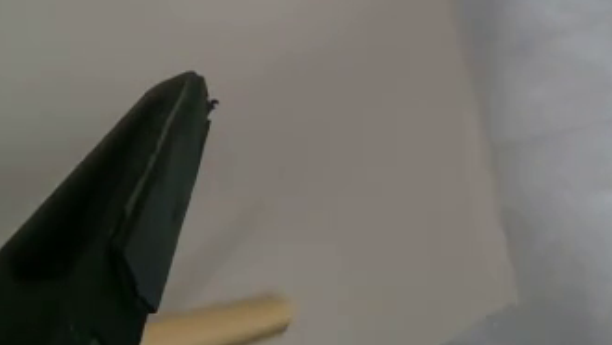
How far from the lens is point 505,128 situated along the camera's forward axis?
0.70m

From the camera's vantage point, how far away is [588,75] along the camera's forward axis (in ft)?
2.14

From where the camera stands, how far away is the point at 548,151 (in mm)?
672

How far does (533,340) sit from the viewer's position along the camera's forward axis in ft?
2.16

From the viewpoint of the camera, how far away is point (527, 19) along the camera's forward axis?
2.274 ft

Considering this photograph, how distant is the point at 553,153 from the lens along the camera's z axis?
66.8 cm

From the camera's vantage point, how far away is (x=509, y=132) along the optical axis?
0.70m

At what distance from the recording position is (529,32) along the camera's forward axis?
0.69m
